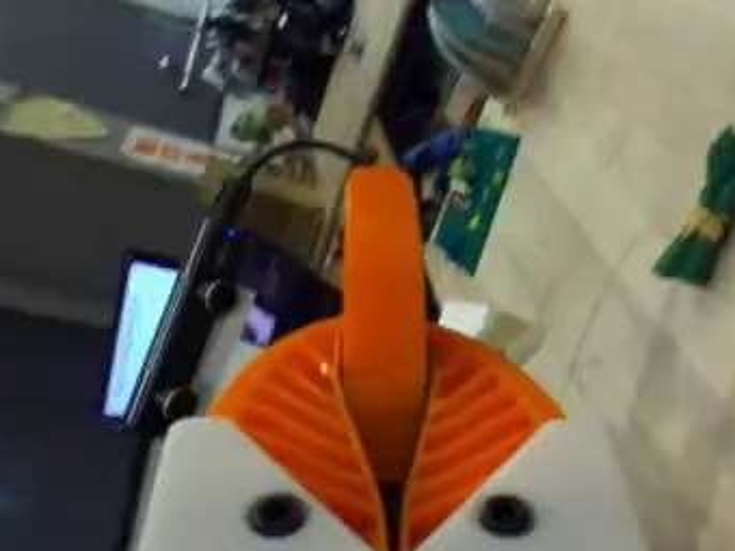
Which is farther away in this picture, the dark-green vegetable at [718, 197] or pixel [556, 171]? Pixel [556, 171].
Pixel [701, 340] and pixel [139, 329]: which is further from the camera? Pixel [139, 329].
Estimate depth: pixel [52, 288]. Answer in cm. Approximately 357.2 cm.
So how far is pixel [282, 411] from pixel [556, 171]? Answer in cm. Approximately 60.7 cm.
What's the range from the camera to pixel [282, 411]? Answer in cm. Approximately 16.7 cm.
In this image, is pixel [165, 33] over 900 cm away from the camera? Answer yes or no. No.
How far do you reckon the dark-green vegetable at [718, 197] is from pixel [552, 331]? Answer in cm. Approximately 21.9 cm.
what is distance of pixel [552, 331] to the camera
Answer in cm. Approximately 65.7 cm.
